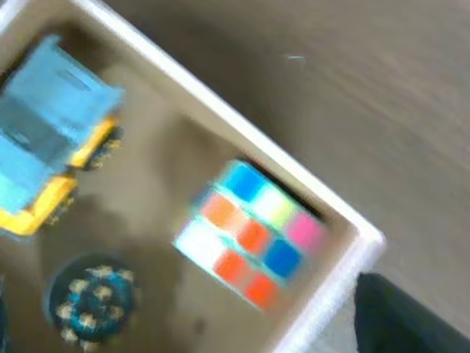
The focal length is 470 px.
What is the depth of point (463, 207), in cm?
30.8
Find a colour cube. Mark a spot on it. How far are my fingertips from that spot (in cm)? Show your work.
Where the fingertips would meet: pixel (166, 302), depth ≈ 9.5 cm
Colour cube: pixel (250, 235), depth ≈ 23.9 cm
Ahead = object depth − fingertip depth = 23.9 − 9.5 = 14.4 cm
Right of the fingertips ≈ 4.3 cm
Down from the fingertips ≈ 1.9 cm
Distance = √(ahead² + right² + down²) = √(14.4² + 4.3² + 1.9²) = 15.1 cm
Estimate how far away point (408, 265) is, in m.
0.30
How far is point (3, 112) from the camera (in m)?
0.23
